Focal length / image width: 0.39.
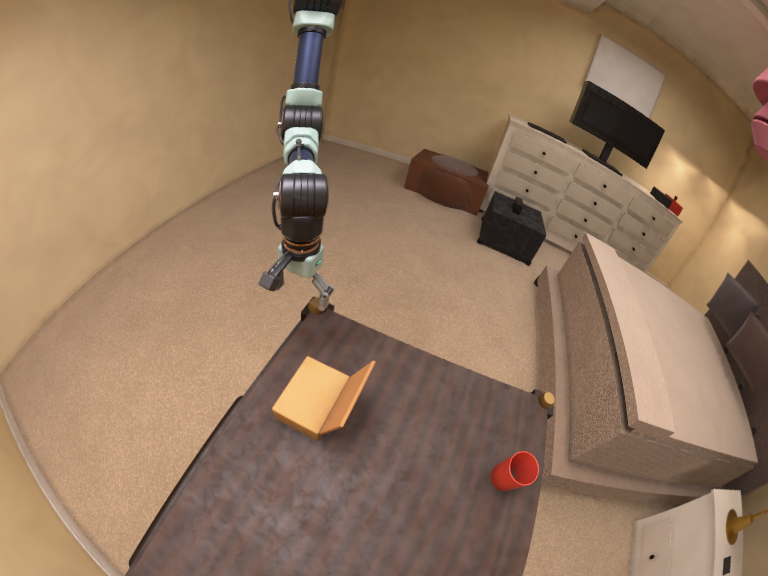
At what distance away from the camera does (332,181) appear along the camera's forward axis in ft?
9.889

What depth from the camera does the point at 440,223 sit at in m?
2.800

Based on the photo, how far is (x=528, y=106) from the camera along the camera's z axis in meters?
2.794

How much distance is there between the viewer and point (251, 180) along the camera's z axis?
2760 mm

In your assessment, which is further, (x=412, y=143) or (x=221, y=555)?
(x=412, y=143)

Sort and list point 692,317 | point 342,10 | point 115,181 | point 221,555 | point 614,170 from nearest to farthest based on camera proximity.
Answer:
point 221,555 → point 115,181 → point 692,317 → point 614,170 → point 342,10

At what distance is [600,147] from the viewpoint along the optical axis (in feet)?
8.836

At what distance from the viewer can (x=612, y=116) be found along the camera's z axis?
199.7 cm

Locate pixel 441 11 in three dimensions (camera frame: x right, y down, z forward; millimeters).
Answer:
(673, -3237, 2390)

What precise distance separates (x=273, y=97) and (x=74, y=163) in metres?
2.163

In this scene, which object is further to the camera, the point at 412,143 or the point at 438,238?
the point at 412,143

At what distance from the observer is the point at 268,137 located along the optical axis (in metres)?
2.890

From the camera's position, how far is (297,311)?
1.719 metres

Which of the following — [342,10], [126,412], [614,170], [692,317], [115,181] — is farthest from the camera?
[342,10]

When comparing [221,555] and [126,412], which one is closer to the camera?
[221,555]

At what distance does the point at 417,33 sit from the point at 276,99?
6.139ft

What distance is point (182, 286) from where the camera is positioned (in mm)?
1643

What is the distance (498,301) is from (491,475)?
5.855 feet

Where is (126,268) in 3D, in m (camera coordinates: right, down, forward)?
(-1.887, -0.143, 1.616)

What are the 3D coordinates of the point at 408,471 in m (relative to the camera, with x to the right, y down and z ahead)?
(0.047, 0.356, 0.503)

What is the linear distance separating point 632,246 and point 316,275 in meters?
3.631

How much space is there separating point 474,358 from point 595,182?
2316mm

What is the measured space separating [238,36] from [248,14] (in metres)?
0.239
